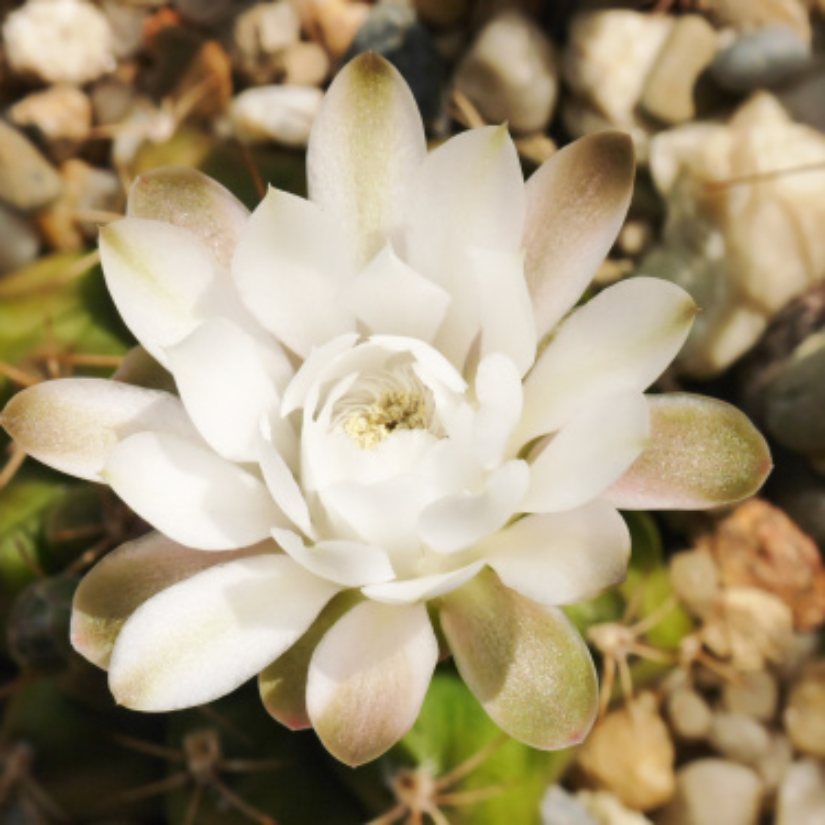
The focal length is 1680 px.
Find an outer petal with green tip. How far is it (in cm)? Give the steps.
Pixel: (522, 663)
Edge pixels: (460, 588), (581, 740)
Apparent size = sqrt((581 - 460)^2 + (740 - 588)^2) = 194 px
Real size ≈ 1.3 cm
Depth = focal length * real size / apparent size = 1680 * 1.3 / 194 = 11.3 cm
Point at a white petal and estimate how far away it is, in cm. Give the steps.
Pixel: (214, 632)
Edge pixels: (111, 687), (317, 577)
Apparent size = sqrt((317 - 111)^2 + (687 - 577)^2) = 234 px
Real size ≈ 1.6 cm
Depth = focal length * real size / apparent size = 1680 * 1.6 / 234 = 11.5 cm
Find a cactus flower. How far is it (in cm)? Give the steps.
Pixel: (379, 432)
Edge pixels: (89, 656), (630, 194)
Apparent size = sqrt((630 - 89)^2 + (656 - 194)^2) = 711 px
Real size ≈ 5.0 cm
Depth = focal length * real size / apparent size = 1680 * 5.0 / 711 = 11.8 cm
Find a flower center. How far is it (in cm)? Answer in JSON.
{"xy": [388, 416], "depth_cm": 12.5}
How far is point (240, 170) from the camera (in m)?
0.167
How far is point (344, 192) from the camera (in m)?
0.124
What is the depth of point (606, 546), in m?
0.111
